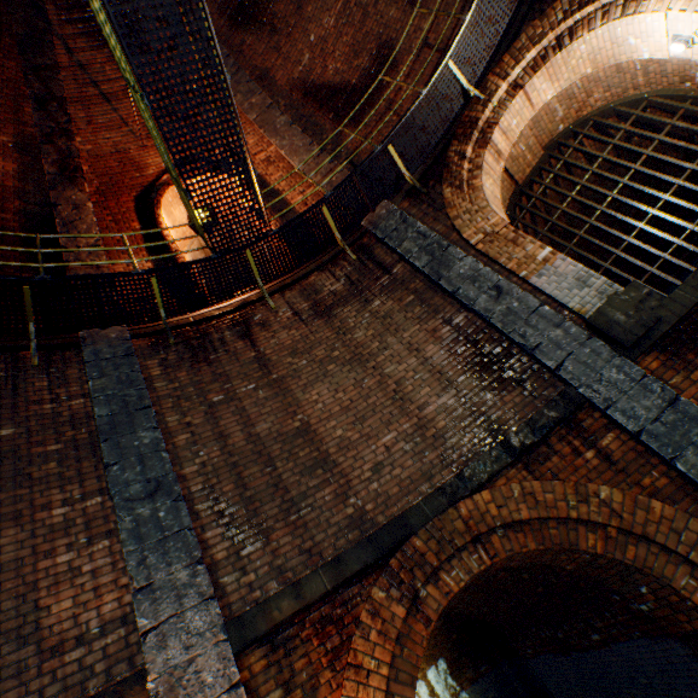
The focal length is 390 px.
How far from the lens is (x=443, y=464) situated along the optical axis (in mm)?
4951

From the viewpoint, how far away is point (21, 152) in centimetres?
796

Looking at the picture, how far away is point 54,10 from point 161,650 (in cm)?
1218

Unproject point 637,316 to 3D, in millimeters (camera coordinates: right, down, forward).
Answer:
(3582, -392, 4803)

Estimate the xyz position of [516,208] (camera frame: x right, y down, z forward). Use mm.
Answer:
(4212, -3527, 9797)

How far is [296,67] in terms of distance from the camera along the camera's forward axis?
9.35 m

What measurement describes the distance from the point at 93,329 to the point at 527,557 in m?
7.07

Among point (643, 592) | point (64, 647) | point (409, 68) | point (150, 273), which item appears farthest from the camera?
point (409, 68)

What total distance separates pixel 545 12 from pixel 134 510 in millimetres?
9381

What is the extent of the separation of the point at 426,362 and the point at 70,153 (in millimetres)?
8633

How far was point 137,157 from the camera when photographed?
9019 millimetres

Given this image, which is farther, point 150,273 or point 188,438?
point 150,273

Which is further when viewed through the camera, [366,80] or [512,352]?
[366,80]

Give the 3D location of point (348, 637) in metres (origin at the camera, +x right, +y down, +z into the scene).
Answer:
(-0.01, 2.87, 3.78)

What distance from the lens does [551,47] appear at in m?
6.48

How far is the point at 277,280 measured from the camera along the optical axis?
7.61 meters

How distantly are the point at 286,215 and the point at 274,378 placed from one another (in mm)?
4343

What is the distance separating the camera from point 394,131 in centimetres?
690

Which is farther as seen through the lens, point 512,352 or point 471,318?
point 471,318

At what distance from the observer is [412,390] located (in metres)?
5.69

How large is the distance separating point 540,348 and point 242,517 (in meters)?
4.40

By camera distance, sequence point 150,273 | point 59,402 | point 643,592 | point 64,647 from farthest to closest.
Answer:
point 150,273 → point 59,402 → point 643,592 → point 64,647

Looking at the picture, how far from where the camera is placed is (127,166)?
8881mm
